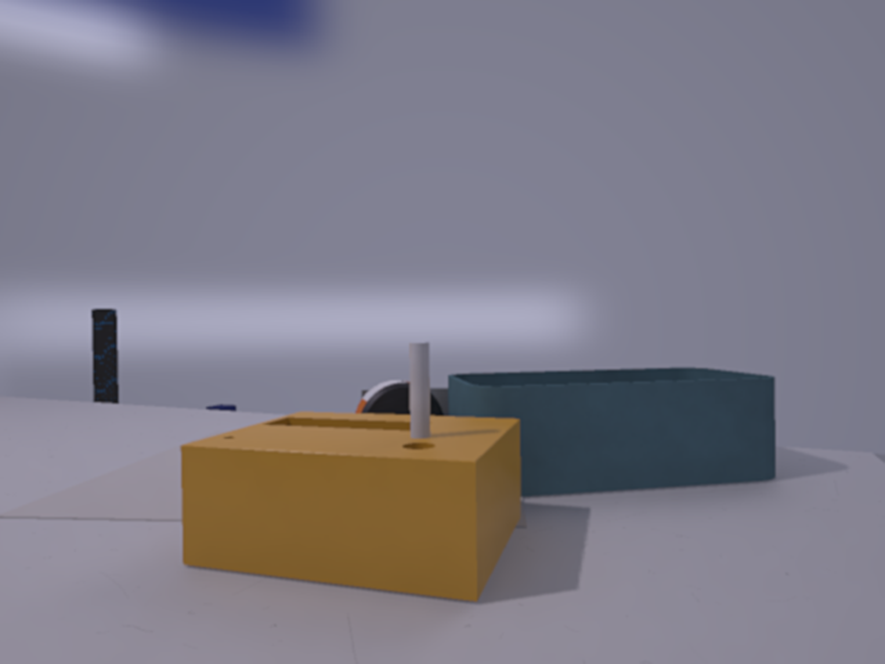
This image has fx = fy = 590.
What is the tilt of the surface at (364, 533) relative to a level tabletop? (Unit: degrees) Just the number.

90

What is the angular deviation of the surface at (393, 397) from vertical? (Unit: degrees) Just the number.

1

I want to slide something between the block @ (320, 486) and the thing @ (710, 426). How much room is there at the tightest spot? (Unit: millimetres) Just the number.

40

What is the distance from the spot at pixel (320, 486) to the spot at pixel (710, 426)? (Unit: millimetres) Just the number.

348

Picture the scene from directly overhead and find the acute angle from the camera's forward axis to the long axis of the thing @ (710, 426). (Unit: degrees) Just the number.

80

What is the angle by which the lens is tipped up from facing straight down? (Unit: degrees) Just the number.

89

